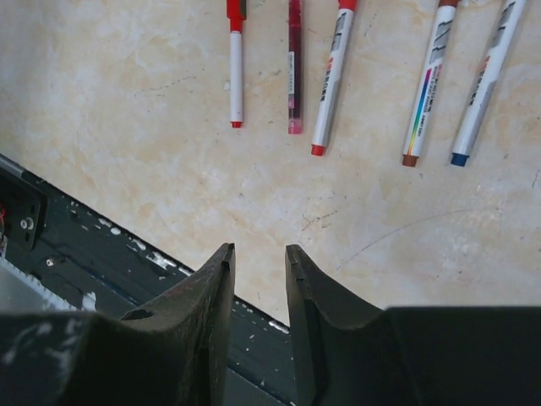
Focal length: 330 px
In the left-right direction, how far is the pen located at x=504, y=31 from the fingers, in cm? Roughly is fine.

14 cm to the right

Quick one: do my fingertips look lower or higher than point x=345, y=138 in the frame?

lower

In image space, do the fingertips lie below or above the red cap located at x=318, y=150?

below

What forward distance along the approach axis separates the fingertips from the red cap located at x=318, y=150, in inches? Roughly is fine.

about 4 in

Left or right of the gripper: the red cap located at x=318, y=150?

right

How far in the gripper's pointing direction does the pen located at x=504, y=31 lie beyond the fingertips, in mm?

about 121 mm

